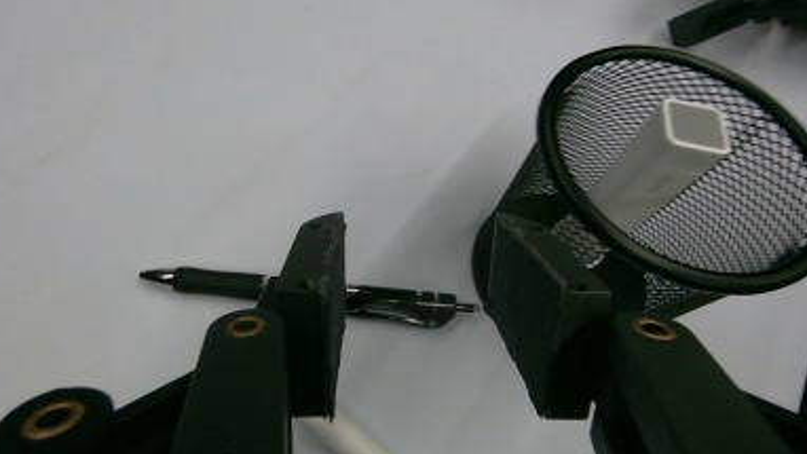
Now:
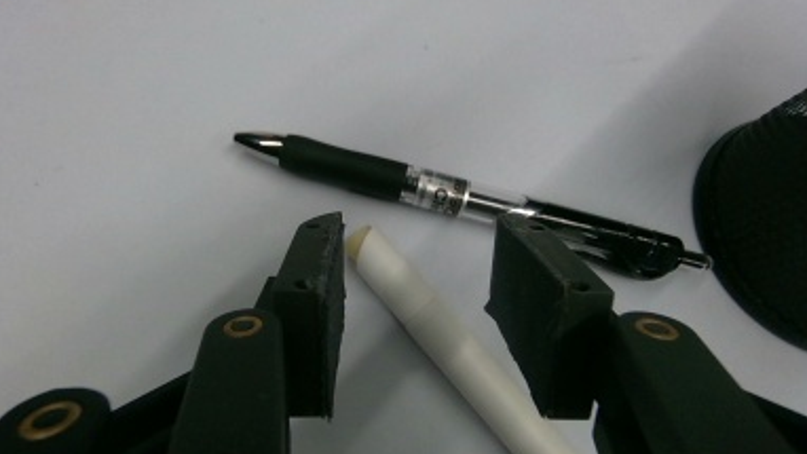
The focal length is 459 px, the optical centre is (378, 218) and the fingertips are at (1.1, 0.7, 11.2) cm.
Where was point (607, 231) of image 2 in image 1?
[403, 299]
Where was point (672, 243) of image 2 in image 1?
[450, 299]
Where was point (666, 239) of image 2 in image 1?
[445, 296]
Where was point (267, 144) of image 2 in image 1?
[164, 277]
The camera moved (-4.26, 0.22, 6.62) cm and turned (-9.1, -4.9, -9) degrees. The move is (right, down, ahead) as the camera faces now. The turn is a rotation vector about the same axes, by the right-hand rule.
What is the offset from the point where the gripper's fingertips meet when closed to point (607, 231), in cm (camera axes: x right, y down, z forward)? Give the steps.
In image 1: (403, 299)
Lens distortion: small
With the camera's turn undone = (403, 299) rotated by (9.1, 4.9, 9) degrees = (435, 232)
Shift in x = 435 - 607 = -172 px
Pixels from centre = 435 - 378 = 57 px
Depth = (focal length * move right - pixels from centre * move ahead) / shift = (459 * (-4.26) - 57 * 6.62) / (-172) = (-1955.34 - 377.34) / (-172) = -2332.68 / (-172) = 13.6 cm
Right of the camera = (x - centre x) * depth / focal length = (607 - 378) * 13.6 / 459 = 6.8 cm
Down from the camera = (y - centre y) * depth / focal length = (231 - 218) * 13.6 / 459 = 0.4 cm
From the fingertips = (right, down, depth) - fingertips = (6.8, 0.4, 13.6) - (1.1, 0.7, 11.2) = (5.7, -0.3, 2.4) cm
Would closing now pinch that exact spot? no
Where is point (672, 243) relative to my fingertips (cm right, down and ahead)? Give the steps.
In image 1: (450, 299)
Lens distortion: small
With the camera's turn undone = (450, 299) rotated by (9.1, 4.9, 9) degrees = (481, 240)
Shift in x = 481 - 672 = -191 px
Pixels from centre = 481 - 378 = 103 px
Depth = (focal length * move right - pixels from centre * move ahead) / shift = (459 * (-4.26) - 103 * 6.62) / (-191) = (-1955.34 - 681.86) / (-191) = -2637.2 / (-191) = 13.8 cm
Right of the camera: about 9.0 cm
Down from the camera: about 0.8 cm
From the fingertips = (right, down, depth) - fingertips = (9.0, 0.8, 13.8) - (1.1, 0.7, 11.2) = (7.9, 0.1, 2.6) cm
Would closing now pinch that exact spot? no
